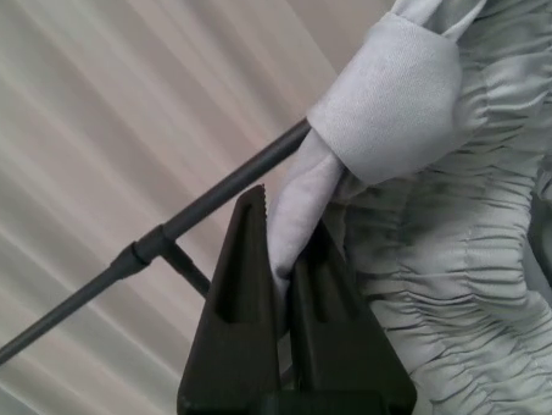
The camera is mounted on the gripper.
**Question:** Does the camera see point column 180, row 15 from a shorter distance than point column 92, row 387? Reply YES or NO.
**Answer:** YES

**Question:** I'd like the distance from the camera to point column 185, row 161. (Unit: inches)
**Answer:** 41.2 in

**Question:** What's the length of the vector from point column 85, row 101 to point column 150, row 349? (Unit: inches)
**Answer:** 31.8 in

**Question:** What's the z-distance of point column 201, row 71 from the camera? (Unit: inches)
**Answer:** 37.9 in

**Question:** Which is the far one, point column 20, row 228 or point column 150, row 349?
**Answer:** Point column 150, row 349

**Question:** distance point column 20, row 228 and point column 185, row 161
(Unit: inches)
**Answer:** 20.4 in

